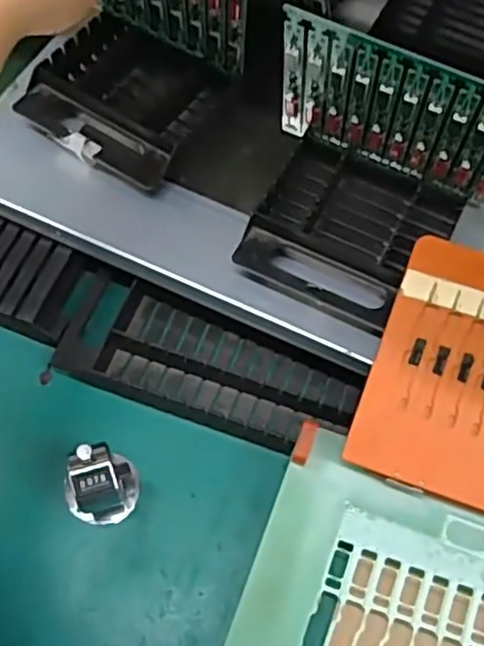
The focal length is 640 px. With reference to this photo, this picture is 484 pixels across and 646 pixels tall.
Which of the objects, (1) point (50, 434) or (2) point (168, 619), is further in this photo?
(1) point (50, 434)

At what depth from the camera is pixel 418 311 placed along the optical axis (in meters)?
0.441

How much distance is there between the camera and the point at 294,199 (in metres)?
0.534

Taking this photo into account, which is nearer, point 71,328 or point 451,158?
point 451,158

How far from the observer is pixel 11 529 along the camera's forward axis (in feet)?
1.473

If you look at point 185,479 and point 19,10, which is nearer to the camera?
point 19,10

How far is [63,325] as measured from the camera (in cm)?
51.1

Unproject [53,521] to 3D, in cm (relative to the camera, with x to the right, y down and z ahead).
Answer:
(-13.6, 14.5, 45.3)

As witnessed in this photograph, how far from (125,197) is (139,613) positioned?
317 mm

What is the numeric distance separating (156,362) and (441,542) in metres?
0.248

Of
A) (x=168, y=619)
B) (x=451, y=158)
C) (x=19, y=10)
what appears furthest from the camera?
(x=451, y=158)

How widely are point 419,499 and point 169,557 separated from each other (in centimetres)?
17.9

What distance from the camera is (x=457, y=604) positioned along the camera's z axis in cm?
41.4

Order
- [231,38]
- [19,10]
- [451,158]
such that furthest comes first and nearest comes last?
[231,38], [451,158], [19,10]

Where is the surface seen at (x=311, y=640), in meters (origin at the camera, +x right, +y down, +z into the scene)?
(0.046, 0.209, 0.398)

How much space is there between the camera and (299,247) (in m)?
0.487

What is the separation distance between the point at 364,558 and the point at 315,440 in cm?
8.6

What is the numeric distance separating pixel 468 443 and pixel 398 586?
0.107 m

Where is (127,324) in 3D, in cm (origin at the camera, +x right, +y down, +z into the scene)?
(-9.1, 0.3, 52.0)

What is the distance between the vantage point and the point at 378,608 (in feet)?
1.332

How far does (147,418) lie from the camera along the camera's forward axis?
488 mm

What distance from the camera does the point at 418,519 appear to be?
1.387ft

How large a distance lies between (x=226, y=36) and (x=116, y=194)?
0.144 meters
